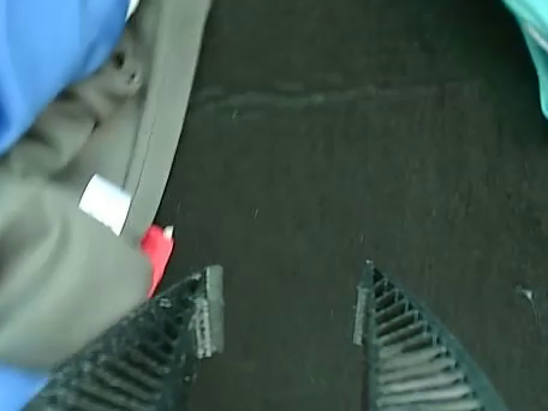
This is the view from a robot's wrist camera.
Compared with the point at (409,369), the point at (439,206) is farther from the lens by 5.8 in.
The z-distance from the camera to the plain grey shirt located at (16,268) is 6.7 in.
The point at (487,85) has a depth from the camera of 9.2 in.
